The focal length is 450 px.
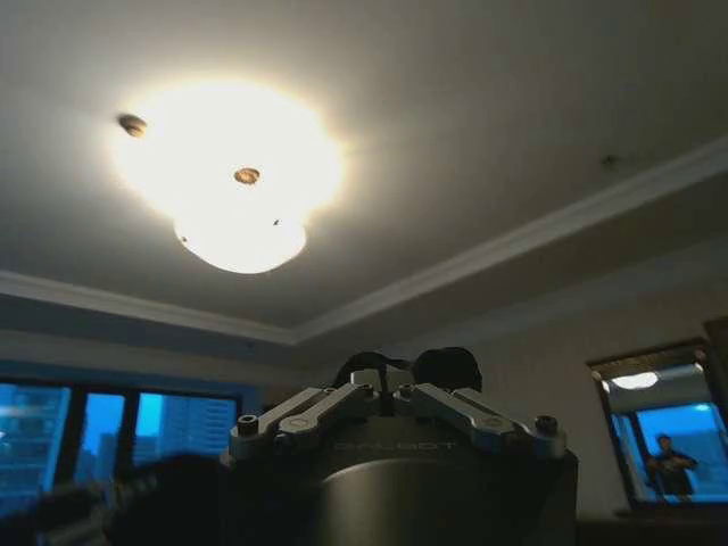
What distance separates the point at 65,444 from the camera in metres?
3.250

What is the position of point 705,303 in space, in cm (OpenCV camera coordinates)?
(208.3, 16.1, 264.4)

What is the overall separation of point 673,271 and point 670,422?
92.6 centimetres

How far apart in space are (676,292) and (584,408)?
3.046ft

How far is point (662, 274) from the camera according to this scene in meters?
2.791

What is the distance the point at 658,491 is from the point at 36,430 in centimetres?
414.1

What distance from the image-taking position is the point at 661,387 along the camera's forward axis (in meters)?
2.685

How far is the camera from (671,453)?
103.70 inches

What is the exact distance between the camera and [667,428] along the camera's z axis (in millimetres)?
2669

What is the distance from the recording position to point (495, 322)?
3.479 meters

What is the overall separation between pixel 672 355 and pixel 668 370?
94 mm

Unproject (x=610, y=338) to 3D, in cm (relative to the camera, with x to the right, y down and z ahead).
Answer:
(165.9, 41.0, 291.3)

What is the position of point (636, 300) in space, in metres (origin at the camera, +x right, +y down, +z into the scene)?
(1.808, 0.160, 2.873)

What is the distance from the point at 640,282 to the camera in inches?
112.84

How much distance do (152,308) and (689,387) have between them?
11.397ft

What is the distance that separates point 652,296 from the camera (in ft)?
9.244

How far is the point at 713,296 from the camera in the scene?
103.20 inches
